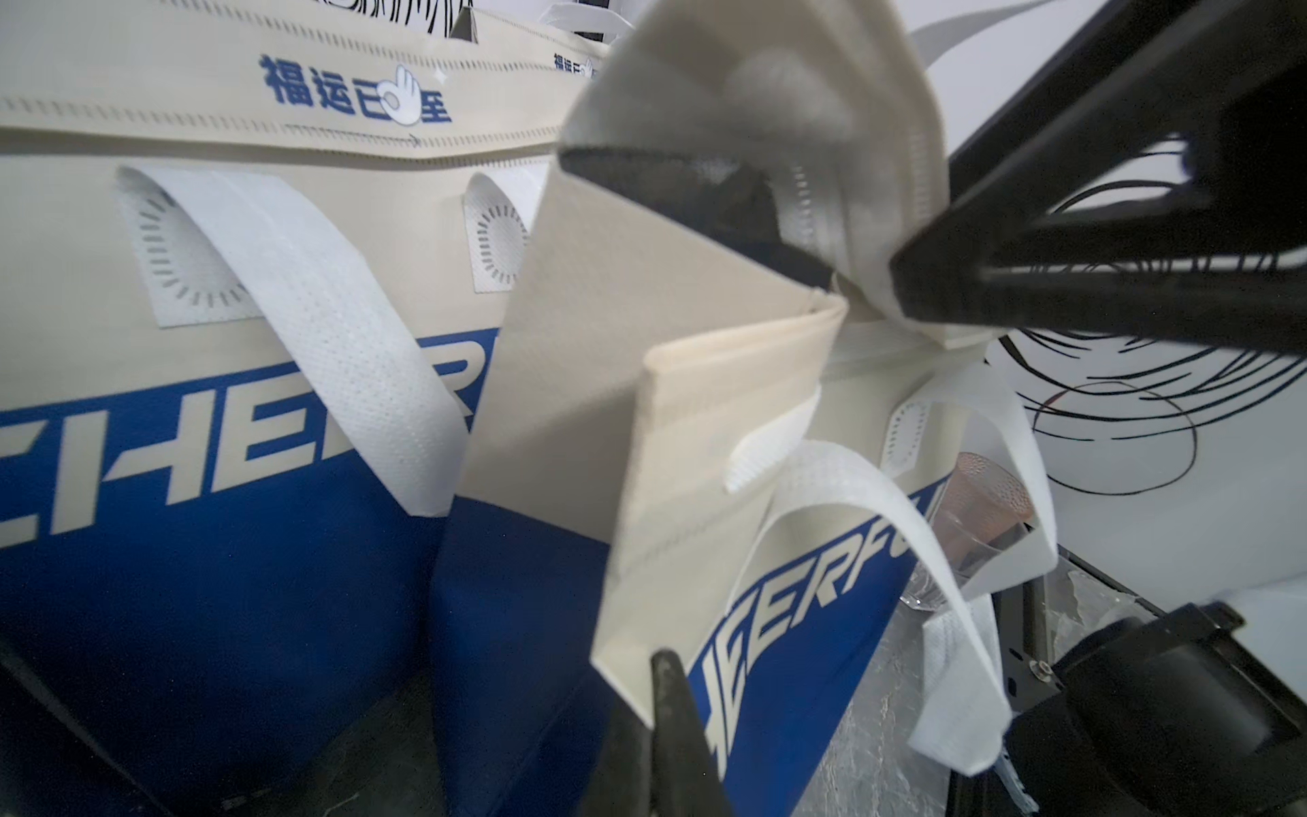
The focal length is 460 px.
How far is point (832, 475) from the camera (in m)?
0.109
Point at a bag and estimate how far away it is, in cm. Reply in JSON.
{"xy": [242, 157], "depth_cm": 11.0}
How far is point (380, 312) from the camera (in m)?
0.111
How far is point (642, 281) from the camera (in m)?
0.071
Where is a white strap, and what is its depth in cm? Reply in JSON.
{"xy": [288, 253], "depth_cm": 9.9}
